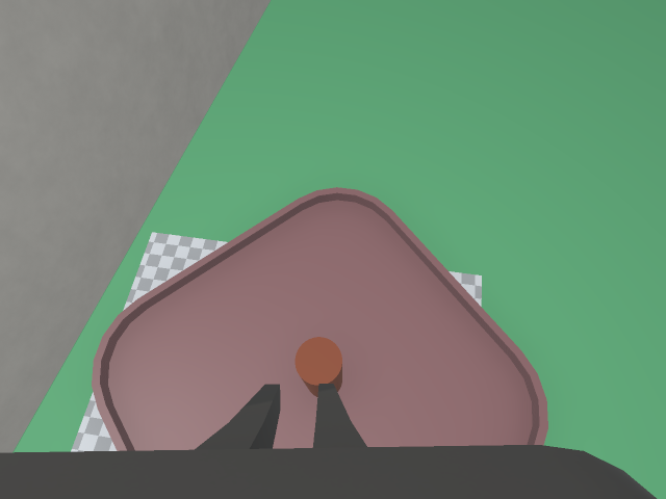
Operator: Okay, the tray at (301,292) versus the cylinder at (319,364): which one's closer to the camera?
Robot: The cylinder
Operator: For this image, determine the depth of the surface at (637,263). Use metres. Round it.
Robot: Approx. 0.36m
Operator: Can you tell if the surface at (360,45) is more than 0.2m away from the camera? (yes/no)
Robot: Yes
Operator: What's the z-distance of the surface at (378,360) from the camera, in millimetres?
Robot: Approx. 328mm
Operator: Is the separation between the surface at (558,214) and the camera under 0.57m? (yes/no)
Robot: Yes
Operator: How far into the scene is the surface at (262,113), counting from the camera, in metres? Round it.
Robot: Approx. 0.44m
